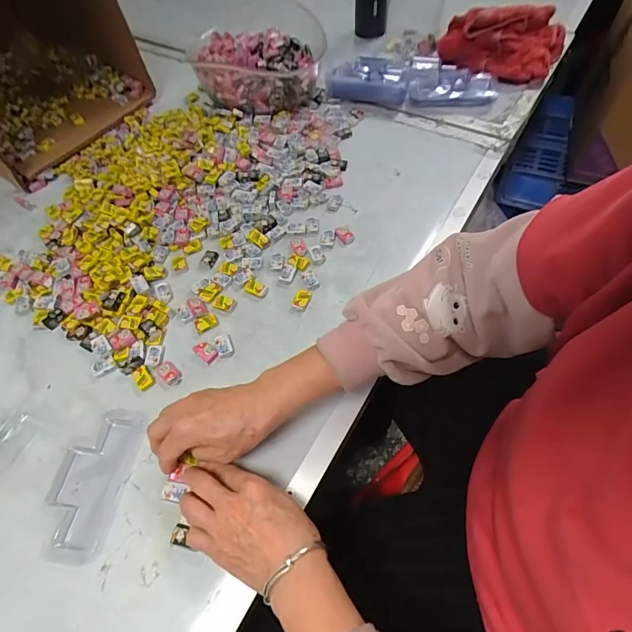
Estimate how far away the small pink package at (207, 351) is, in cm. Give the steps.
Edges: (198, 343), (214, 360)
Actual size ≈ 2.8 cm
Apparent size = √((214 - 198)² + (360 - 343)²) = 23 px
Focal length ≈ 400 px
Distance = focal length × actual size / apparent size = 400 × 2.8 / 23 = 48.7 cm
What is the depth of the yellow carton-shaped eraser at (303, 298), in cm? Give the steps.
Edges: (306, 290), (298, 310)
Actual size ≈ 2.7 cm
Apparent size = √((306 - 298)² + (310 - 290)²) = 22 px
Distance = focal length × actual size / apparent size = 400 × 2.7 / 22 = 49.1 cm
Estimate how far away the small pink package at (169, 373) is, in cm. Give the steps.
Edges: (160, 365), (178, 383)
Actual size ≈ 3.0 cm
Apparent size = √((178 - 160)² + (383 - 365)²) = 25 px
Distance = focal length × actual size / apparent size = 400 × 3.0 / 25 = 48.0 cm
